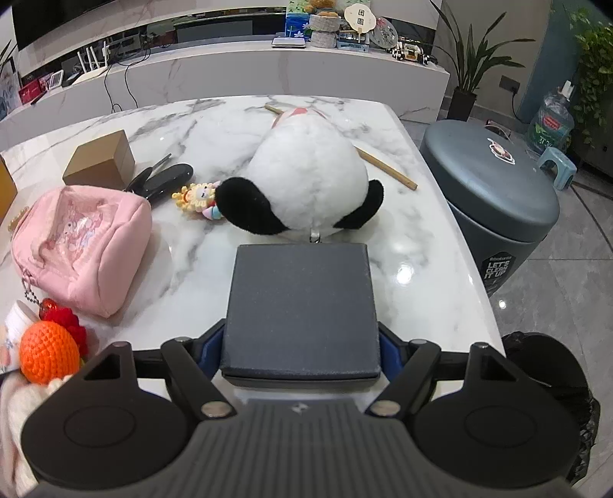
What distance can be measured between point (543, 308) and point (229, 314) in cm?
92.9

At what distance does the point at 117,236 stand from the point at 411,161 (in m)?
0.281

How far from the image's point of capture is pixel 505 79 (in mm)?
1181

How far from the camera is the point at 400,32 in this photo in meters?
1.056

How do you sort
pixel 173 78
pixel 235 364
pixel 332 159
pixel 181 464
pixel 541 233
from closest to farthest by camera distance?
pixel 181 464, pixel 235 364, pixel 332 159, pixel 541 233, pixel 173 78

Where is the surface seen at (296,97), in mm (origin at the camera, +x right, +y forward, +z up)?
(-8, 370, 232)

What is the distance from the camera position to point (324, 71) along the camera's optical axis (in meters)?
1.051

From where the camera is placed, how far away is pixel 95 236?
0.508 feet

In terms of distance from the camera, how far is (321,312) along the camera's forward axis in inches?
4.69

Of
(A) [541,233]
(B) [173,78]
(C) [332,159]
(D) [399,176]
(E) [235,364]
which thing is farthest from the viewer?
(B) [173,78]

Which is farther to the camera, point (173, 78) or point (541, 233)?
point (173, 78)

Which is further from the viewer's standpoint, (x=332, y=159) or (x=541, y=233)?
(x=541, y=233)

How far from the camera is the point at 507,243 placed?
296 millimetres

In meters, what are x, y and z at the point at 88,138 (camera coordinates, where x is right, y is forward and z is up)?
(-0.317, 0.311, 0.178)

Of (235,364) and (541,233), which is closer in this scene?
(235,364)

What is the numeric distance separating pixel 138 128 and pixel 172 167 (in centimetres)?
15.9

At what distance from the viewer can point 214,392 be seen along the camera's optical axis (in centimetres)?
6.3

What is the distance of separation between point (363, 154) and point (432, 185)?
7.8 centimetres

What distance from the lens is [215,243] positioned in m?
0.201

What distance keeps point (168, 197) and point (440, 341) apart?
0.787 ft

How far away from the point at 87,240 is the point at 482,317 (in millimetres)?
279

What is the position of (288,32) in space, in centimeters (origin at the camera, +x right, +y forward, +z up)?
(-6.4, 107.4, 109.3)

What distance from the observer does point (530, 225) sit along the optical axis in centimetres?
26.9
